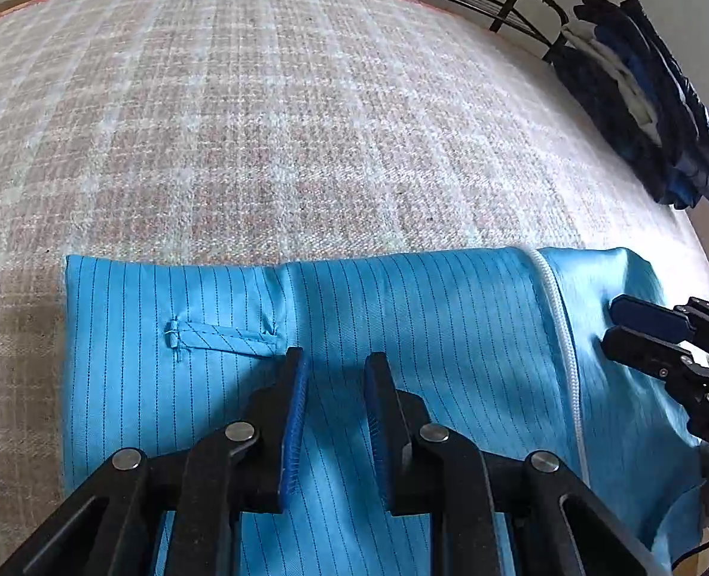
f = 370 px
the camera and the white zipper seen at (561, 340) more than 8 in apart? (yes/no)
No
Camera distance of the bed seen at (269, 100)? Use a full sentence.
The bed seen at (269, 100) sits 7 in from the camera.
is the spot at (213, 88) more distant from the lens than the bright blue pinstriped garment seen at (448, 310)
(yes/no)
Yes
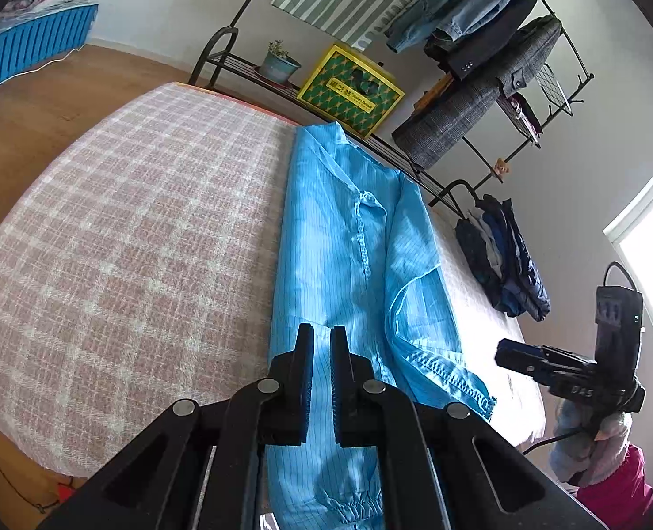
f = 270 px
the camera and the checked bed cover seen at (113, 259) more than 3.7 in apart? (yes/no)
Yes
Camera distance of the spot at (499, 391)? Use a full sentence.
The spot at (499, 391) sits 16 in from the camera.
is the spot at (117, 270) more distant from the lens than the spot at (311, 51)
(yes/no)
No
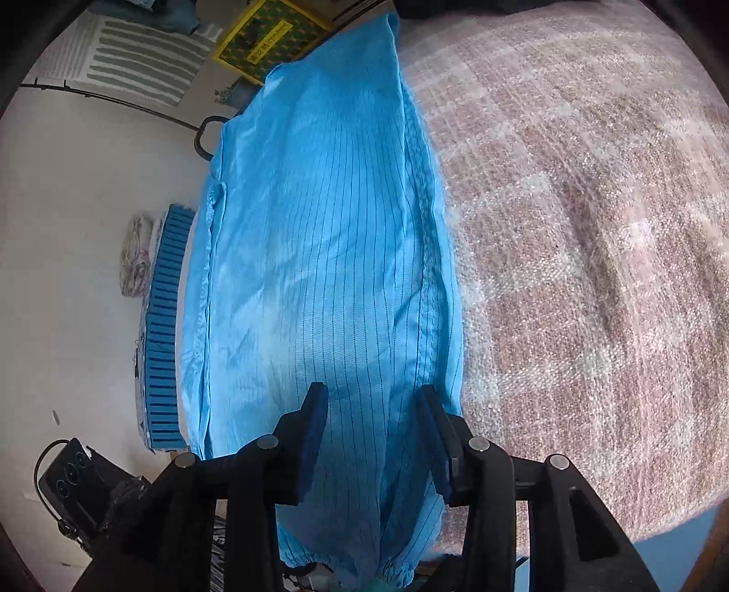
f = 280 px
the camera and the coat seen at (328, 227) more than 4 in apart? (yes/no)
Yes
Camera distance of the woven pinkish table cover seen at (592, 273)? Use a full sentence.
The woven pinkish table cover seen at (592, 273) sits 3 in from the camera.
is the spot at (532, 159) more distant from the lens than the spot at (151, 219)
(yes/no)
No
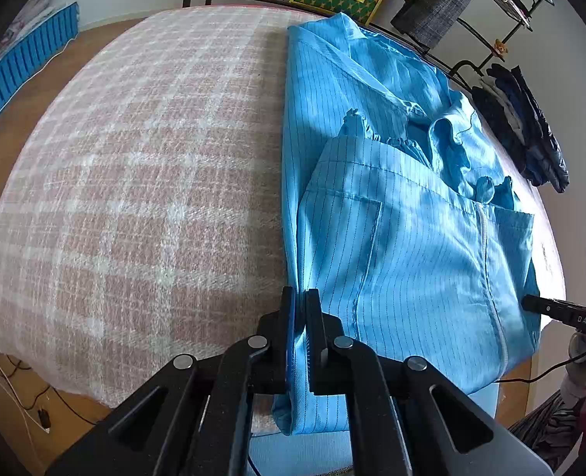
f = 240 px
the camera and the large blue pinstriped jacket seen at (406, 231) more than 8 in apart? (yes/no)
No
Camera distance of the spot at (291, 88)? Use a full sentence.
The spot at (291, 88) sits 7 in from the camera.
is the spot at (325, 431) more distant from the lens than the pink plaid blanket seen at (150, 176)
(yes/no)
No
